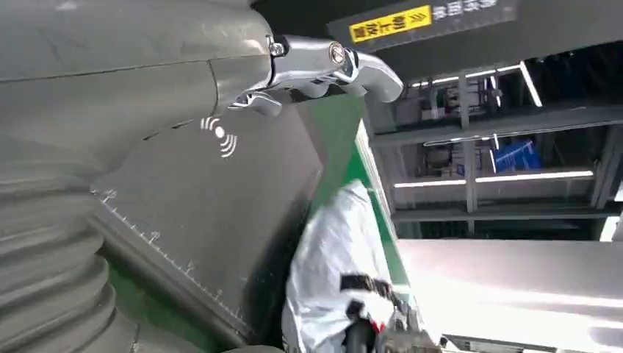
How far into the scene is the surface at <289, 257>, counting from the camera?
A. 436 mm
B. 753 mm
A.
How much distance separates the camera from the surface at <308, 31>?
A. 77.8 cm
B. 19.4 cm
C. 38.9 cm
C.
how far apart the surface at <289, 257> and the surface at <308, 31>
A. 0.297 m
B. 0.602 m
A.
